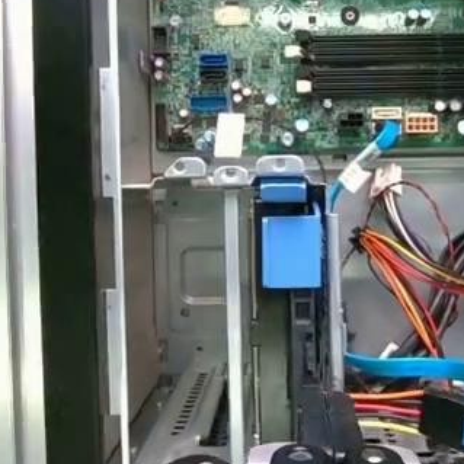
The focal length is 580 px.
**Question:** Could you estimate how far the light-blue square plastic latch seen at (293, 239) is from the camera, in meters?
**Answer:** 0.209 m

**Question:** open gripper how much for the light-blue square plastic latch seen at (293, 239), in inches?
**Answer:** 0.9 in

